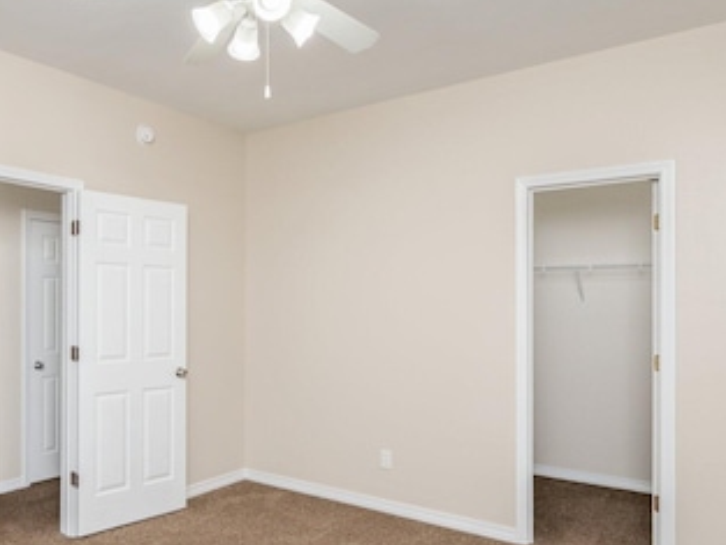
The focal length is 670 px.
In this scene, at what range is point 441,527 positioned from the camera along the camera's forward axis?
416 cm

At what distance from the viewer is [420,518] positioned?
4.26 m

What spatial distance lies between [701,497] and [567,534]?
86 centimetres

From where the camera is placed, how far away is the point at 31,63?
3.49 m

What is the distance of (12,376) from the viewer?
4.54 metres

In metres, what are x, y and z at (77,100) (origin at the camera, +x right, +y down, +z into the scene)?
(-1.66, -1.00, 3.76)

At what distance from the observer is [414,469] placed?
171 inches

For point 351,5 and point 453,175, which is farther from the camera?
point 453,175

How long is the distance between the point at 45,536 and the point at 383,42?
3.28 m

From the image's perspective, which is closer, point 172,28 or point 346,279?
point 172,28

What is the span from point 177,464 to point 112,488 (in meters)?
0.54

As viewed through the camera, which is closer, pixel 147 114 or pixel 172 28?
pixel 172 28

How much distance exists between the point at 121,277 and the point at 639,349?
3904 mm

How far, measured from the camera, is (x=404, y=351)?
175 inches

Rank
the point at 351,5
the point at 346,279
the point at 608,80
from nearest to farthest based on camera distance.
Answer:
the point at 351,5
the point at 608,80
the point at 346,279

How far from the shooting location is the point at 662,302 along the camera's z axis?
3712 mm

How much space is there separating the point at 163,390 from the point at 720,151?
3224 millimetres

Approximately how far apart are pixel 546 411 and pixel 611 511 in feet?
4.07

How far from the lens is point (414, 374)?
4404 mm

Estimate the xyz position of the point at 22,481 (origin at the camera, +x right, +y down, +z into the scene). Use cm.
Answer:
(-256, 157, 448)

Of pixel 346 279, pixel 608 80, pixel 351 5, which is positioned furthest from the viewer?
pixel 346 279

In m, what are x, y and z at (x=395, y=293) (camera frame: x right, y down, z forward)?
(0.17, 0.16, 4.51)

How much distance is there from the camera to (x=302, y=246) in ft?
16.0
